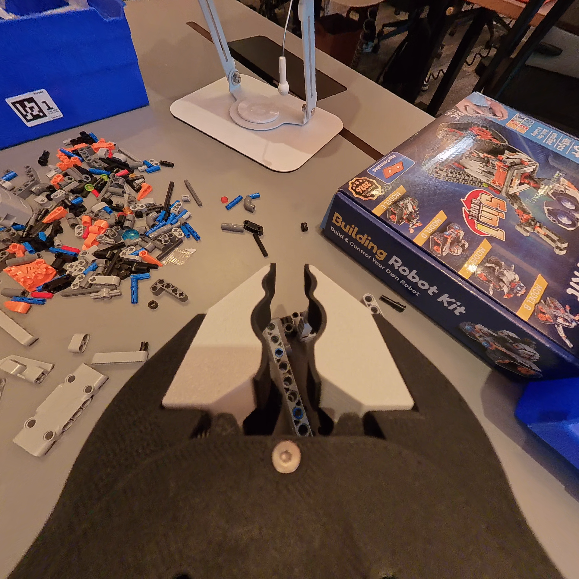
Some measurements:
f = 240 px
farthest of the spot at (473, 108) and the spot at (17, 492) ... The spot at (473, 108).
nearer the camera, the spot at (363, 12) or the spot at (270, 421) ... The spot at (270, 421).
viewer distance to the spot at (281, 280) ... 242mm.
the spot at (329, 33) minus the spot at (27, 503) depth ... 1585mm.
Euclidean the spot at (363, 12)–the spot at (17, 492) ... 2930mm.
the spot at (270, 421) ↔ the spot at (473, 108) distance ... 443mm.
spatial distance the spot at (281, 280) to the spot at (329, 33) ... 2374mm.
